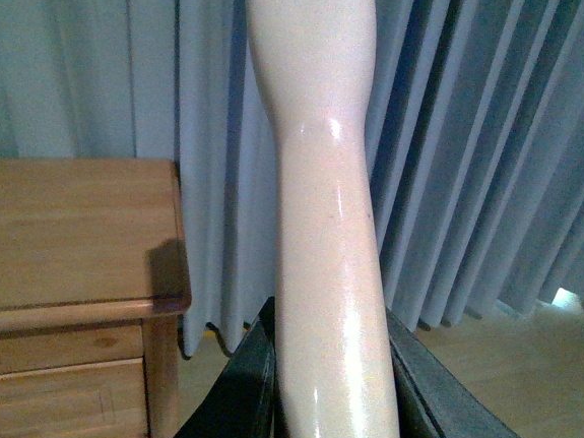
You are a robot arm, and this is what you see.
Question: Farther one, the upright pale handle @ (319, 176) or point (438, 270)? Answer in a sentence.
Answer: Point (438, 270) sits farther back.

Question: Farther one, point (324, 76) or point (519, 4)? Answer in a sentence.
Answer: Point (519, 4) sits farther back.

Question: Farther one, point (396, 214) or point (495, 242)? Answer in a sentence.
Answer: Point (495, 242) sits farther back.

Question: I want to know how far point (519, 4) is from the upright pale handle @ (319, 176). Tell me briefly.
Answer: Somewhere around 90.9 centimetres.

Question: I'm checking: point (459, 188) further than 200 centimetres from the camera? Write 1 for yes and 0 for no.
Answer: 0

